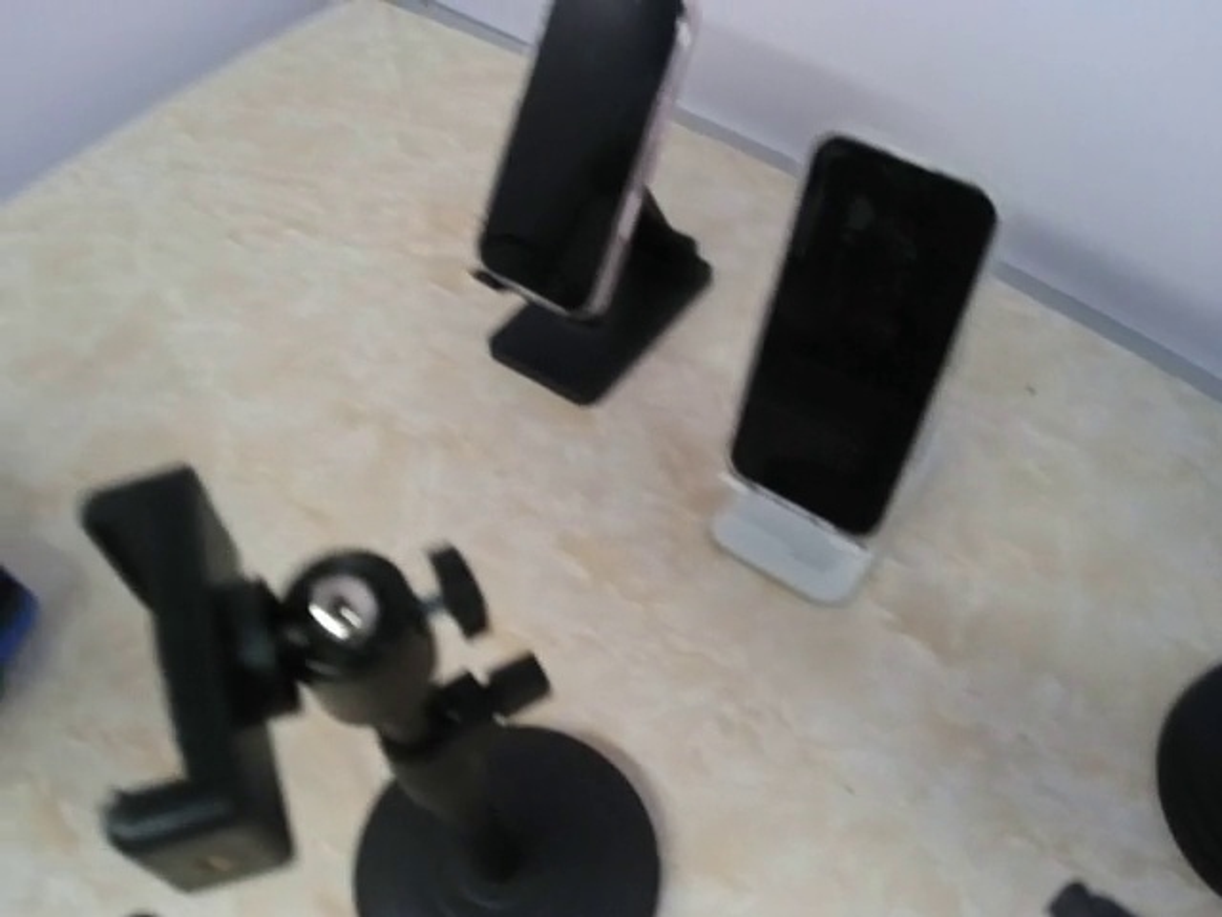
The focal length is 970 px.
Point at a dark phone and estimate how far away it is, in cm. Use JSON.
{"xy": [888, 247], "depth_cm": 32.4}
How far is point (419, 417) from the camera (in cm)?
47.7
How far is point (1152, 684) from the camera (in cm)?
36.6
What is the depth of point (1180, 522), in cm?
41.1
